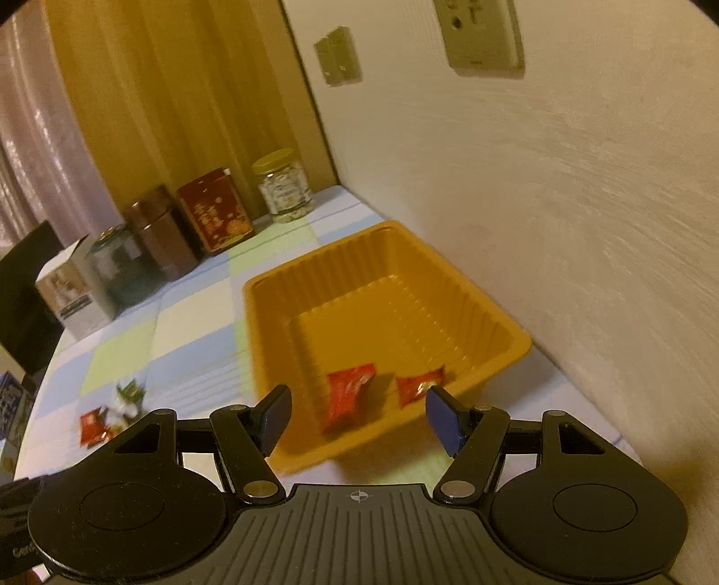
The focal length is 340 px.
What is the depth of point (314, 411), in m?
0.315
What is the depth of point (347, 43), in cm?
35.3
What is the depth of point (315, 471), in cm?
27.2
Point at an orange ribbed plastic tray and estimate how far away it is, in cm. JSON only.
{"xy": [375, 295], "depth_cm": 42.9}
